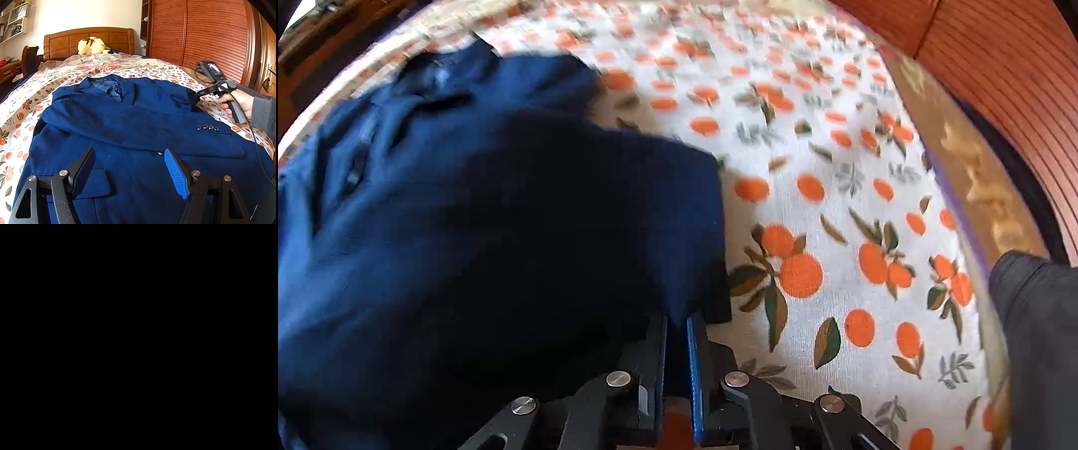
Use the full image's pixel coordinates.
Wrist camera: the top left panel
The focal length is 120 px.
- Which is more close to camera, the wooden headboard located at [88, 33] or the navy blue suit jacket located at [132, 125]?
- It's the navy blue suit jacket.
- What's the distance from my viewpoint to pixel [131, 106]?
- It's about 31.4 centimeters away.
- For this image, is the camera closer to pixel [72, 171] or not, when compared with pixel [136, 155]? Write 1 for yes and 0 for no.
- 1
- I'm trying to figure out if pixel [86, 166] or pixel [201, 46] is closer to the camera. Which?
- Looks like pixel [86, 166].
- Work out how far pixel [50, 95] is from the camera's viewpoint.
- Approximately 35.0 centimeters.
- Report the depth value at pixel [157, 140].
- 19.2 centimeters, roughly.
